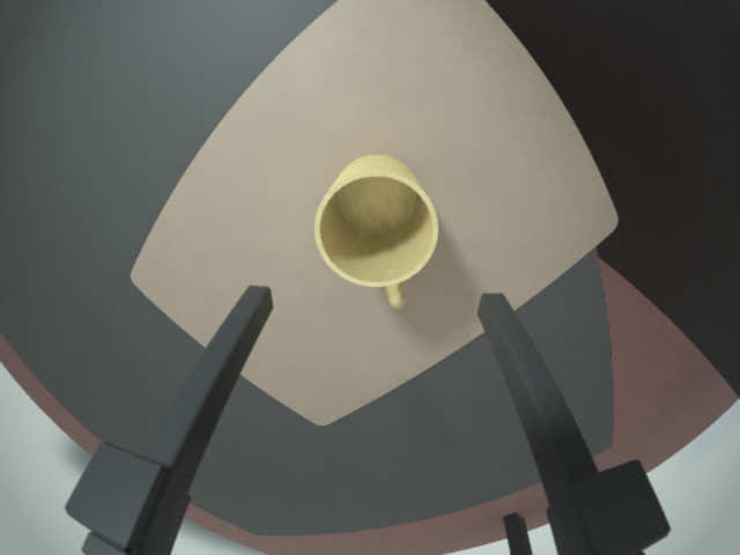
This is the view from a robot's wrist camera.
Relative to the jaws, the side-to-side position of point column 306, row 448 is 4.1 inches left.
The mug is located 5.3 inches from the end effector's fingertips.
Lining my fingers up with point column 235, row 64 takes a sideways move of 4.6 inches left.
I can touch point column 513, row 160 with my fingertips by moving 4.4 inches right, 2.0 inches up and 5.4 inches forward.
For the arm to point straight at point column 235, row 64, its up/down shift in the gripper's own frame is 5.2 inches up.
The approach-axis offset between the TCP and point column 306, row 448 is 5.7 inches.
